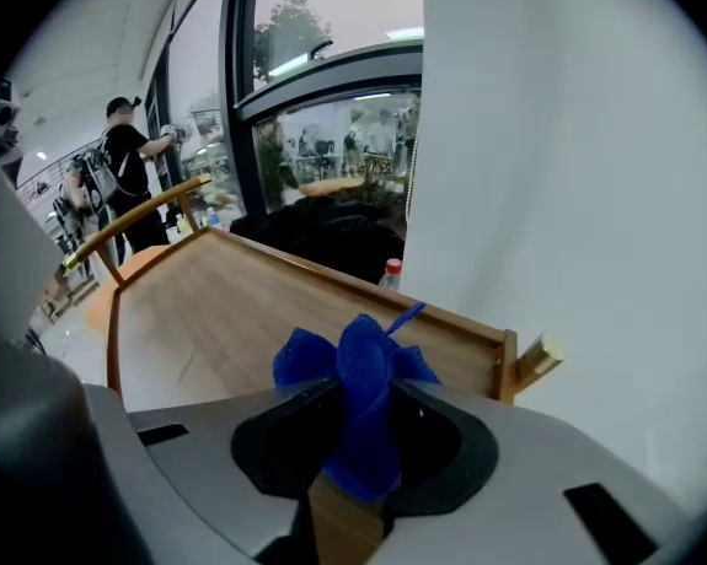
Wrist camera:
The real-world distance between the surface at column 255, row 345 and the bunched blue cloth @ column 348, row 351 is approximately 10.8 centimeters.
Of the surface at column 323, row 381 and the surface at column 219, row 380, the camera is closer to the surface at column 323, row 381.
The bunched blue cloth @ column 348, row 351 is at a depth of 9.9 centimeters.
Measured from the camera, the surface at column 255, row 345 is 15.7 centimeters away.
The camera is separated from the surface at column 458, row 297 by 23.2 centimeters.
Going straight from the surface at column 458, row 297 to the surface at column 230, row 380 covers 27.5 centimeters.
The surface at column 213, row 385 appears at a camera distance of 12.7 centimeters.
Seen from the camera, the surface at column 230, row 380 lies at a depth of 13.1 centimeters.
